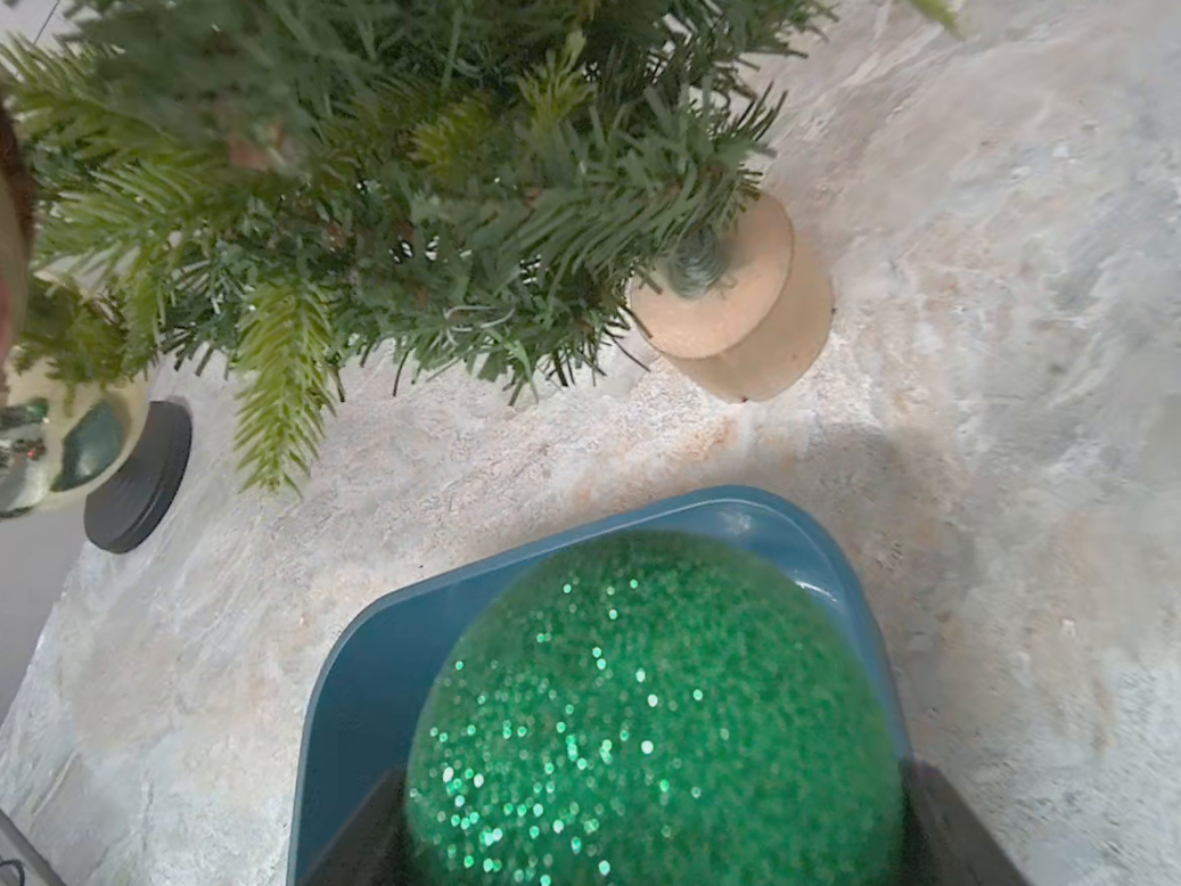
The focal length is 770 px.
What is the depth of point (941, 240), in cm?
32.3
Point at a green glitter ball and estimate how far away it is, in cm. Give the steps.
Position in the image: (655, 764)
Edges: (408, 768), (897, 768)
Apparent size = 897 − 408 = 489 px
True size ≈ 5.5 cm
Depth = focal length × true size ÷ apparent size = 770 × 5.5 ÷ 489 = 8.7 cm
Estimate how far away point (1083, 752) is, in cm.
23.7
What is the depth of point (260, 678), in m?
0.458
